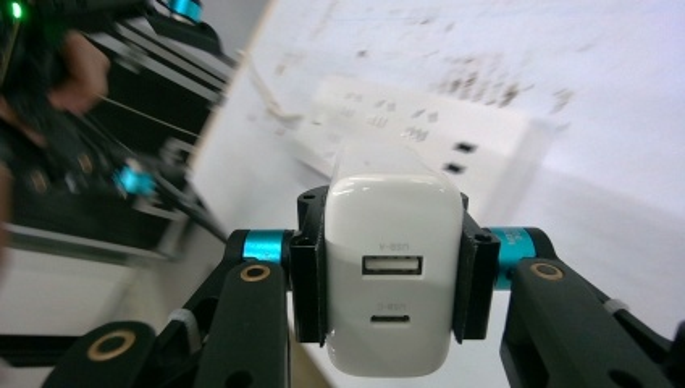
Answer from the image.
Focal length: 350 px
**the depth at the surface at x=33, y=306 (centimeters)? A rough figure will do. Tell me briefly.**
Depth: 272 cm.

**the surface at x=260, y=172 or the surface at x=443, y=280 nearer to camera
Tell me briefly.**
Should be the surface at x=443, y=280.

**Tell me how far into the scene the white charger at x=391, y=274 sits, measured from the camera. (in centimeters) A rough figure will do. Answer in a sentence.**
I'd estimate 8 cm.

